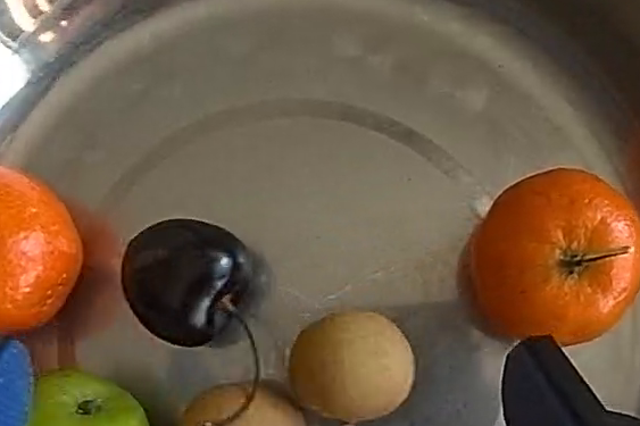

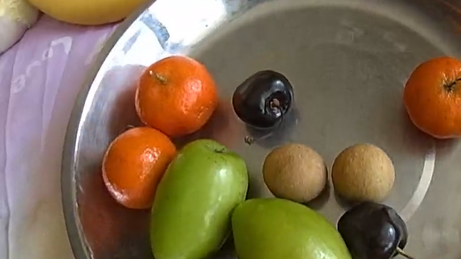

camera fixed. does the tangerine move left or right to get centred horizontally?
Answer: Left.
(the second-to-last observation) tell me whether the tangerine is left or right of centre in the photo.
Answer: Right.
